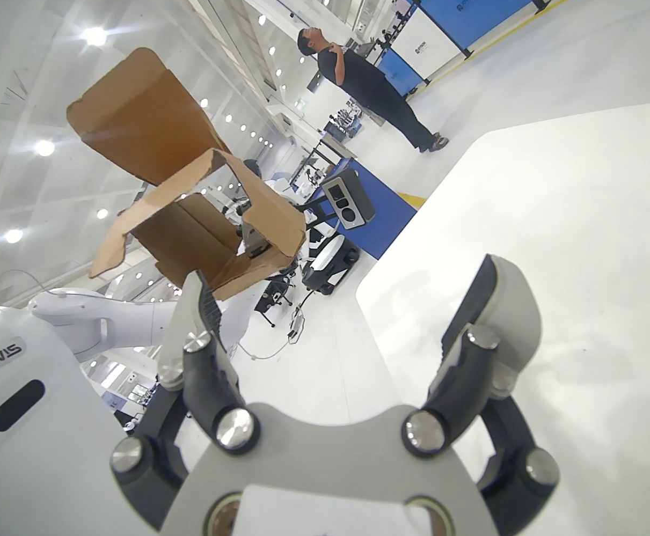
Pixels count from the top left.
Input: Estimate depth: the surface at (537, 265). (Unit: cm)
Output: 35.7 centimetres
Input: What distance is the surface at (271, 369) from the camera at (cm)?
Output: 304.8 centimetres
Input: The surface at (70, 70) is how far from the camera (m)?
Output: 2.718 metres
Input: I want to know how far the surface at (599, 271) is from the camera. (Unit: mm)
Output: 286 millimetres
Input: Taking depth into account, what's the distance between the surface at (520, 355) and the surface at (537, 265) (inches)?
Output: 14.9 inches
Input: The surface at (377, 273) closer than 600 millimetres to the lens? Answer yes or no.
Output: no
